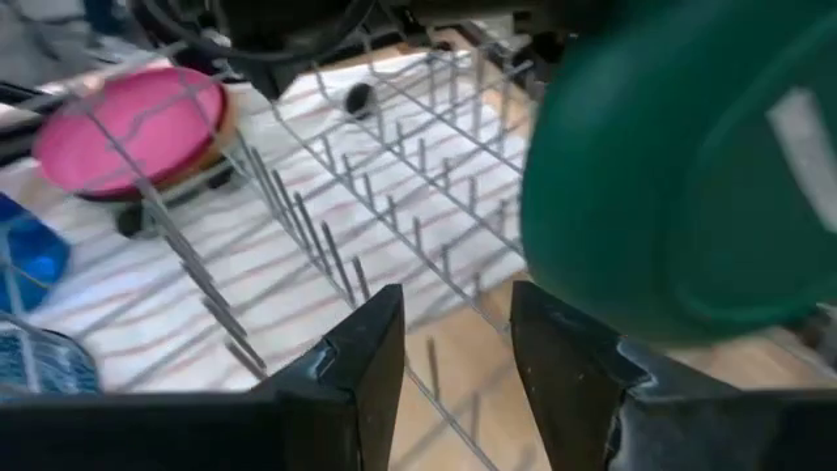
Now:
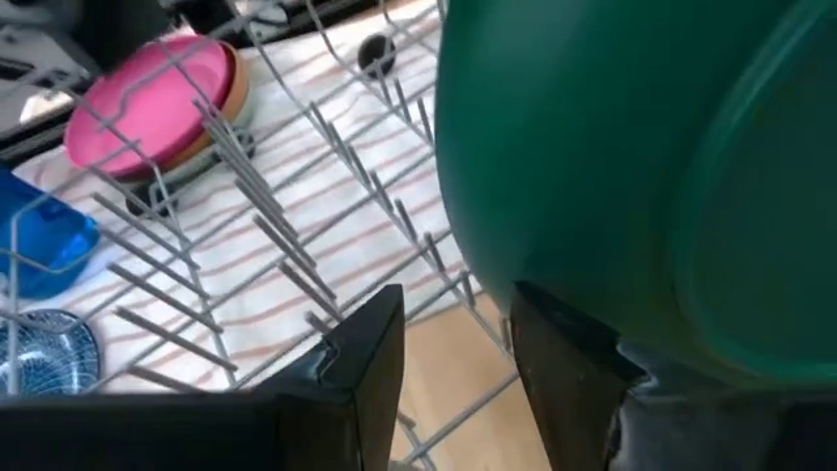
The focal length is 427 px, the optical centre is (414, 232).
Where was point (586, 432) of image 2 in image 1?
on the gripper
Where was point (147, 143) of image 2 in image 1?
[148, 163]
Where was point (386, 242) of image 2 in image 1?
[390, 257]
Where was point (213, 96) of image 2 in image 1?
[210, 124]
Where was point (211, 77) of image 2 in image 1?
[205, 107]
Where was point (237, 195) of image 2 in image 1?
[229, 218]
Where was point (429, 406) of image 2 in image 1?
[439, 392]
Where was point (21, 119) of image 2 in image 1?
out of view
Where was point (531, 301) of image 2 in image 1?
on the gripper
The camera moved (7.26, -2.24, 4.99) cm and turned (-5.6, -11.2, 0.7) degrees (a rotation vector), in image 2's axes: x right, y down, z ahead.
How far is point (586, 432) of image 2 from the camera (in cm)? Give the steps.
Same point in image 1: it moves with the camera, so can't triangulate
Depth by eye ≈ 6.8 cm
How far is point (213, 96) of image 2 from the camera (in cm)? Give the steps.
Same point in image 1: (210, 124)
Lens distortion: small
With the camera's turn undone = (210, 124) rotated by (5.6, 11.2, -0.7) degrees = (299, 90)
Shift in x = 299 - 213 = 86 px
Pixels from centre = 299 - 414 = -115 px
Depth = (focal length · move right - pixels from centre · move ahead) / shift = (427 · 7.26 - (-115) · 4.99) / 86 = (3100.02 - (-573.85)) / 86 = 3673.87 / 86 = 42.7 cm
